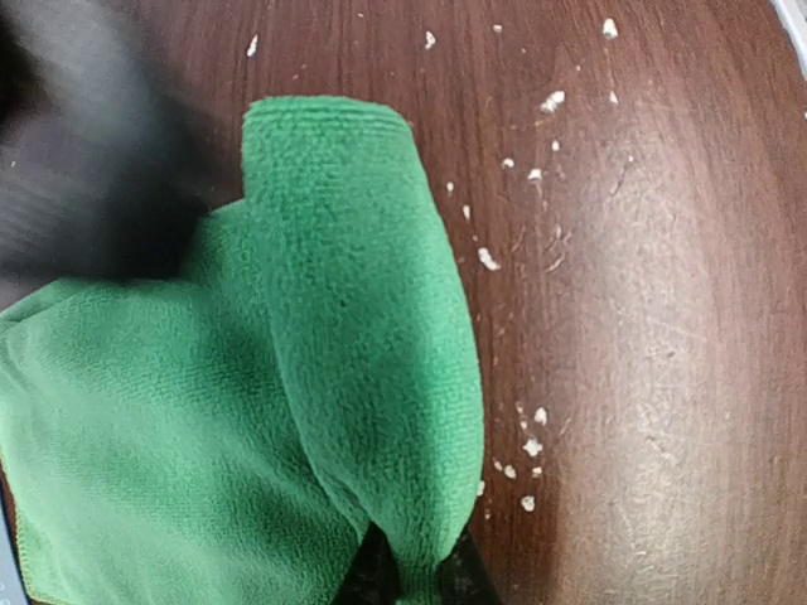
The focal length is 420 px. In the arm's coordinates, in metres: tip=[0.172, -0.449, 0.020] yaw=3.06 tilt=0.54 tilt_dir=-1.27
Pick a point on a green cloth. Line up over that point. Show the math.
Green cloth: at (211, 431)
Spot straight below the gripper: (418, 535)
Gap right in the image ≈ -0.062 m
Gap up in the image ≈ 0.021 m
Image right, in the arm's axes = (cos(yaw), sin(yaw)) = (cos(3.06), sin(3.06)) = (-0.997, 0.082)
Image up, in the arm's axes = (-sin(yaw), cos(yaw)) = (-0.082, -0.997)
Move = gap right × image right + gap up × image up = -0.062 × (-0.997, 0.082) + 0.021 × (-0.082, -0.997) = (0.060, -0.026) m
Goal = tip + move = (0.172, -0.449) + (0.060, -0.026) = (0.232, -0.475) m
Distance to move = √(0.060² + (-0.026)²) = 0.065 m
Lined up to begin with (within 0.02 m)? 0.065 ≥ 0.02, so no
